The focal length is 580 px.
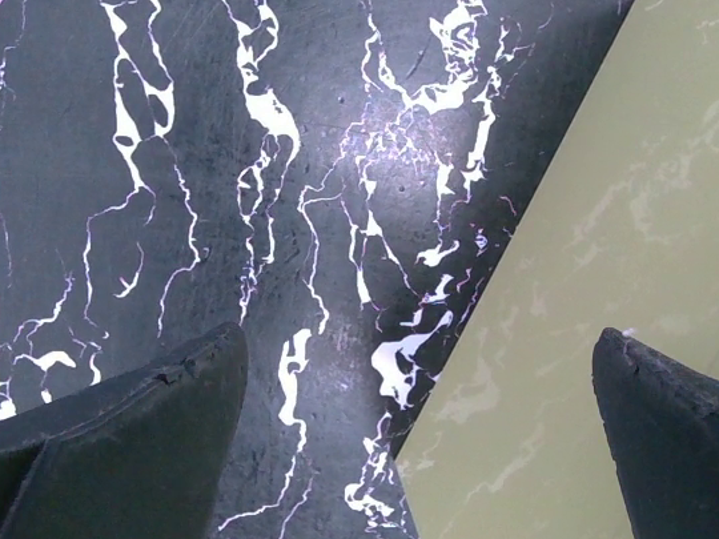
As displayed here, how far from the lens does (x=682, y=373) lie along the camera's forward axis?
0.102 meters

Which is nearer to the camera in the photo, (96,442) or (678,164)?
(96,442)

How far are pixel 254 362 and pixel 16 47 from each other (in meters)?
0.169

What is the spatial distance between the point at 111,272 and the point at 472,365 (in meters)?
0.174

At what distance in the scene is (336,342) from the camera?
296 millimetres

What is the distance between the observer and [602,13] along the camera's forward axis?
273 mm

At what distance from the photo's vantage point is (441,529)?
0.239 metres

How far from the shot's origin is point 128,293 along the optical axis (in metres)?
0.279

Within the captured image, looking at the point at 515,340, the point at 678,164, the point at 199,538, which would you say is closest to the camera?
the point at 199,538

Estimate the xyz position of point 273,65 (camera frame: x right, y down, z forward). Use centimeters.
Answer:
(-3.7, -9.1, 26.3)

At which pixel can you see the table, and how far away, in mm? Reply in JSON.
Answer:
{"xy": [75, 144], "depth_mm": 262}

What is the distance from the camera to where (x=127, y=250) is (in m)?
0.274

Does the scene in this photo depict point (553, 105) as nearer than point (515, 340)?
No

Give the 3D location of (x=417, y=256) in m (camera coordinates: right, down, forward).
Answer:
(0.030, -0.007, 0.290)

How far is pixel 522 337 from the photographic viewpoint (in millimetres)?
244

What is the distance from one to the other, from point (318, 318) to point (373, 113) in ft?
0.339

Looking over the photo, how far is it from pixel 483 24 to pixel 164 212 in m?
0.173

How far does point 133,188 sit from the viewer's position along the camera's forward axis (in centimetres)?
26.8
